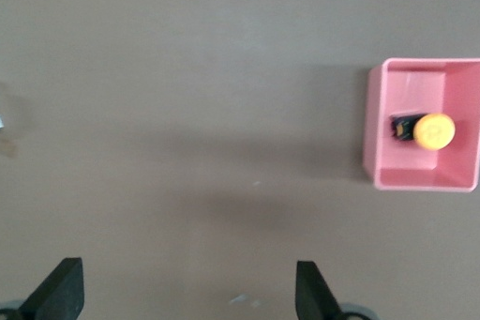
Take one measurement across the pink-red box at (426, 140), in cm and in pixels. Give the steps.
True size: about 15.0 cm
Endpoints: (425, 190), (428, 59)
Apparent size = sqrt((428 - 425)^2 + (190 - 59)^2) = 131 px
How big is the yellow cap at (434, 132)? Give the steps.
True size: about 3.8 cm
Endpoints: (434, 114), (434, 149)
Apparent size = 149 - 114 = 35 px
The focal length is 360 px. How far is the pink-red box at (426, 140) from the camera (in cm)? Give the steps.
Distance from the camera = focal length * true size / apparent size = 360 * 15.0 / 131 = 41.2 cm
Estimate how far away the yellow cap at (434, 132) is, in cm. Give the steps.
Distance from the camera = focal length * true size / apparent size = 360 * 3.8 / 35 = 39.1 cm
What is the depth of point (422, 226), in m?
0.474
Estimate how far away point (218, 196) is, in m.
0.491
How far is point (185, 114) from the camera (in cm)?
48.0
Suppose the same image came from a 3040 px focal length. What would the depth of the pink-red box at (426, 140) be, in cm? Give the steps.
Distance from the camera = focal length * true size / apparent size = 3040 * 15.0 / 131 = 348.1 cm
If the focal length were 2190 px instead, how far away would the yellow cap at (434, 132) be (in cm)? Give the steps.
Distance from the camera = focal length * true size / apparent size = 2190 * 3.8 / 35 = 237.8 cm
